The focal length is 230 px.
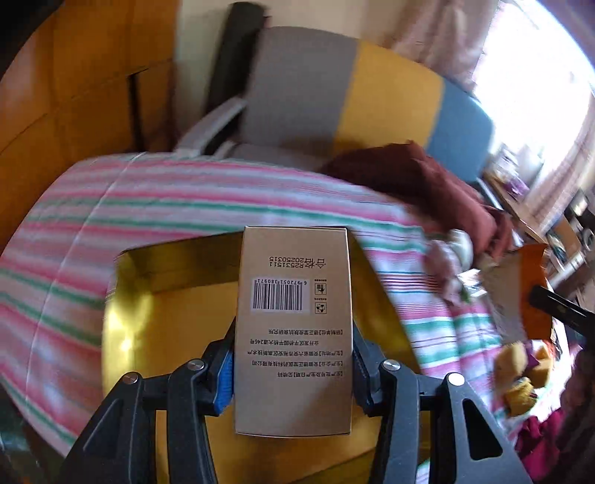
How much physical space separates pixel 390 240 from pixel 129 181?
0.471 m

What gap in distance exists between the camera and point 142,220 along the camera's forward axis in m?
0.279

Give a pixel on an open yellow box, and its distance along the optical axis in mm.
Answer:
[185,324], 212 mm

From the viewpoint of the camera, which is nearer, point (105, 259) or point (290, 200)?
point (105, 259)

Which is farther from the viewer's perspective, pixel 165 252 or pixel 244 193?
pixel 244 193

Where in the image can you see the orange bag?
[534,266]

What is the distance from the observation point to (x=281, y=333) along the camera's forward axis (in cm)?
9.1

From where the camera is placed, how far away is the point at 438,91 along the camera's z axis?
594mm

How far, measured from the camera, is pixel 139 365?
0.173 m

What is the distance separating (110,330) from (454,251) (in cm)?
47.5

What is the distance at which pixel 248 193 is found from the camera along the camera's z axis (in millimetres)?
346

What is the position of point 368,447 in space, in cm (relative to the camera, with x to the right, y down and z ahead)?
(7.7, 19.0, 16.5)

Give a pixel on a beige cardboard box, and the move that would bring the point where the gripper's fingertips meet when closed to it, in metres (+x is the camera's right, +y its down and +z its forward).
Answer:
(293, 328), offset (0.000, -0.007, -0.039)

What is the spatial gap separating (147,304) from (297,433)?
0.214m

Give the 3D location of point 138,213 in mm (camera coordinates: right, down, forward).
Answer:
(-236, -72, 286)

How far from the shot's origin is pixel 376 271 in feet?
0.783

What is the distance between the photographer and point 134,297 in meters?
0.205

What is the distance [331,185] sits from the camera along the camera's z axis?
39.7 cm

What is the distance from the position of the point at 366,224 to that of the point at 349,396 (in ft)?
1.005

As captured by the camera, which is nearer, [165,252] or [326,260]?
[326,260]

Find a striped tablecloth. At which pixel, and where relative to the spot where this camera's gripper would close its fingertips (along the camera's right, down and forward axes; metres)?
[185, 194], offset (-0.170, -0.139, 0.193)
